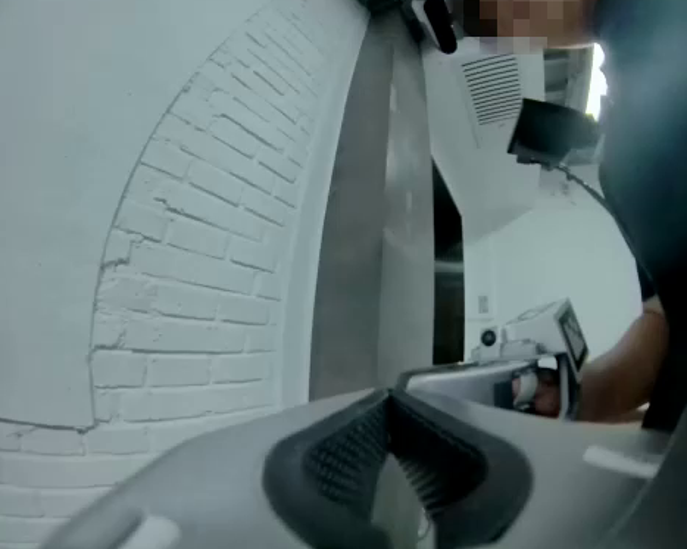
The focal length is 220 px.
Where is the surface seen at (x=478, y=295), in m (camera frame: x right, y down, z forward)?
(1.939, 0.296, 2.825)

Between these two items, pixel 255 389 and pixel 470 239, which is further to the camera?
pixel 470 239

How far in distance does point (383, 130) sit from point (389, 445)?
2.460ft

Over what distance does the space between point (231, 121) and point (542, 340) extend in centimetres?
67.3

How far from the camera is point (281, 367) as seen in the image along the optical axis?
51.1cm

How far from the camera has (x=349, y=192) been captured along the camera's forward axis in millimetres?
614

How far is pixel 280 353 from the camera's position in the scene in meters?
0.513

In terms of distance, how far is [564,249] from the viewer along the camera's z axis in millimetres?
2293

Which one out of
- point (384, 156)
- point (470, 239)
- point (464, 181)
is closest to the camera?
point (384, 156)

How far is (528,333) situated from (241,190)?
1.844 feet

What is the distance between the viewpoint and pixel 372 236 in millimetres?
531

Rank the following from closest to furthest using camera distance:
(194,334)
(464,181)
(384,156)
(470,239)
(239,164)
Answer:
(194,334) → (239,164) → (384,156) → (464,181) → (470,239)

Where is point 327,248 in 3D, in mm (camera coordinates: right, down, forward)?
(-45, -72, 605)

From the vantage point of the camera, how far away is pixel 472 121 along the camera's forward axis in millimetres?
1646

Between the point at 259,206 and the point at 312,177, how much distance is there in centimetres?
21.6

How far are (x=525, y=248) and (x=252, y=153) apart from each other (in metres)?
3.599

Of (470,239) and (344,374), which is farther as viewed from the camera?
(470,239)

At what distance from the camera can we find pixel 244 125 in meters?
0.472

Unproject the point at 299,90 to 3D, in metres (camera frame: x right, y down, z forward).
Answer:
(-0.161, -0.599, 0.612)

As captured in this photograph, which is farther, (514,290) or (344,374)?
(514,290)

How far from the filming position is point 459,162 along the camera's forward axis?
221.2 cm

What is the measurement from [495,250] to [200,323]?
11.722 feet

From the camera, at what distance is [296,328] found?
1.816ft
